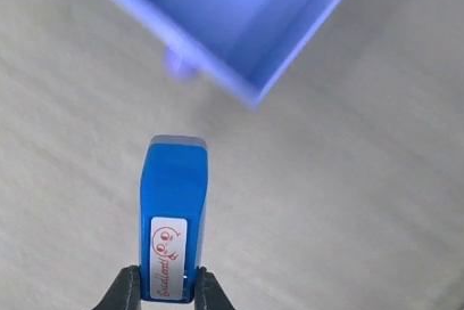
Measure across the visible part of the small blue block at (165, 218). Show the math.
Actual span ~ 1.7 cm
Edge pixels: (141, 217), (202, 220)
Span in the image = sqrt((202 - 141)**2 + (220 - 217)**2) = 61 px
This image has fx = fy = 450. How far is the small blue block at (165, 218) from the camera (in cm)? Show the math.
Distance from the camera = focal length * actual span / span in the image = 450 * 1.7 / 61 = 12.5 cm
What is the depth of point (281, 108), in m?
0.249
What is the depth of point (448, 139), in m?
0.248
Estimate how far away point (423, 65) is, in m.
0.237
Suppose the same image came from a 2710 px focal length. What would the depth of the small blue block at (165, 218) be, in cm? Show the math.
Distance from the camera = focal length * actual span / span in the image = 2710 * 1.7 / 61 = 75.5 cm
